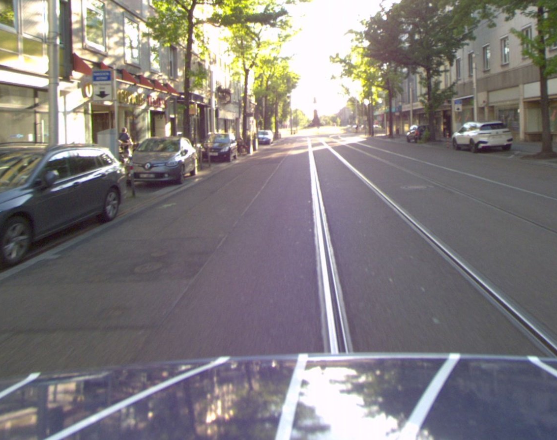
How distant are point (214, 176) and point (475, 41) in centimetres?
2370

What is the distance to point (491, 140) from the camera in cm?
2216

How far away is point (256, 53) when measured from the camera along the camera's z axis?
34.6m

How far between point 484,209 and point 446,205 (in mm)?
743

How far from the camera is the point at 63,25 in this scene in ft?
51.8

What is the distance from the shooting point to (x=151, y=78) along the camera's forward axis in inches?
982

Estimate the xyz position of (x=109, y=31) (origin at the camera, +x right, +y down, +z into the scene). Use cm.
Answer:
(-765, -855, 1947)

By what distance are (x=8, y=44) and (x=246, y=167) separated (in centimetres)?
991

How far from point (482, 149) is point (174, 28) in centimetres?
1628

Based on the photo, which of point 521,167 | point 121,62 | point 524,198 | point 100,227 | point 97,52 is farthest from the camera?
point 121,62

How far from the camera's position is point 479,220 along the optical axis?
24.2ft

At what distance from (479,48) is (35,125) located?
31887 mm

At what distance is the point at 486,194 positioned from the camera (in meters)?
10.1

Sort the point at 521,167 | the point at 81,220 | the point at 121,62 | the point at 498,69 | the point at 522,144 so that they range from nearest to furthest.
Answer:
the point at 81,220, the point at 521,167, the point at 121,62, the point at 522,144, the point at 498,69

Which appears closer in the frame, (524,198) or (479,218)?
(479,218)

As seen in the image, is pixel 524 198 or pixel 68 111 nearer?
pixel 524 198

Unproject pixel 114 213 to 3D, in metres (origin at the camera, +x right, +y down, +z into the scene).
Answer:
(-3.03, -0.19, 8.71)

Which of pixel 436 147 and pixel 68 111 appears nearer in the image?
pixel 68 111

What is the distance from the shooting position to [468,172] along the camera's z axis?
1450 centimetres

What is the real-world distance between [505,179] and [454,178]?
4.49ft

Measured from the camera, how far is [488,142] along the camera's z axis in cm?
2210

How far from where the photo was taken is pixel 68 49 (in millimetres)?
16042

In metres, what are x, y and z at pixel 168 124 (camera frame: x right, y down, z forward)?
(-6.93, -6.20, 28.34)
